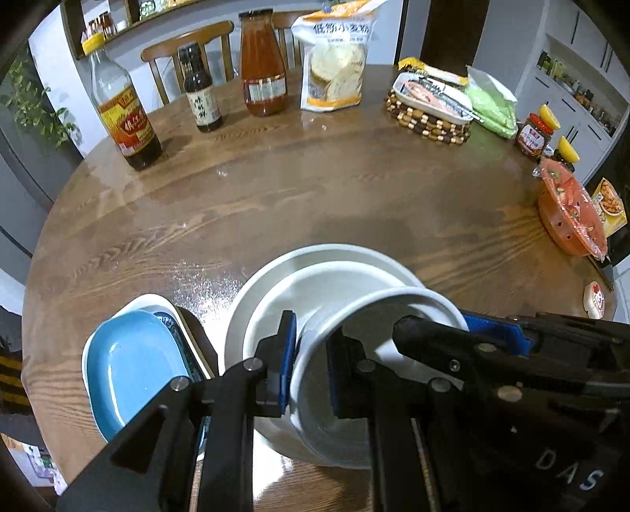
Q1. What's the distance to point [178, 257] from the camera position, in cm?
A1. 21.8 centimetres

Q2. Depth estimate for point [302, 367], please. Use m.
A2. 0.081 metres

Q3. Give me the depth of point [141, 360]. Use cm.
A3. 15.9 centimetres

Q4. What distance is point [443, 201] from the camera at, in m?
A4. 0.254 metres

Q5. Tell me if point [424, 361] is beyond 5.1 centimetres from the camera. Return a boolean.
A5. true

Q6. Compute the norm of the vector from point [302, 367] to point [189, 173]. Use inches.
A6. 11.6 inches

